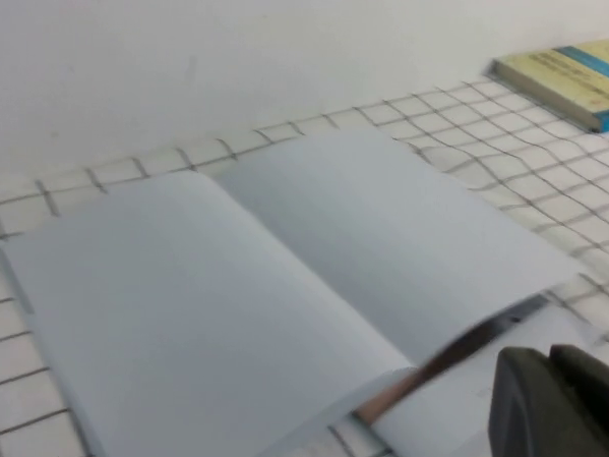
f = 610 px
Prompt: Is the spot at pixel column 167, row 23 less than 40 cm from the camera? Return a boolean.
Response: false

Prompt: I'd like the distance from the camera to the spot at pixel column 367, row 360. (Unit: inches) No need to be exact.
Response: 18 in

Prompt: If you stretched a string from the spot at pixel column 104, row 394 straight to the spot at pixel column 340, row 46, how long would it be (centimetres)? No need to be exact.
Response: 48 cm

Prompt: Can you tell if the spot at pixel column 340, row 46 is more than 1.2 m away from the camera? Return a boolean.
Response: false

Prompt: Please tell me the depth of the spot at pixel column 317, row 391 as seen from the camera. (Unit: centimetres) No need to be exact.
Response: 43 cm

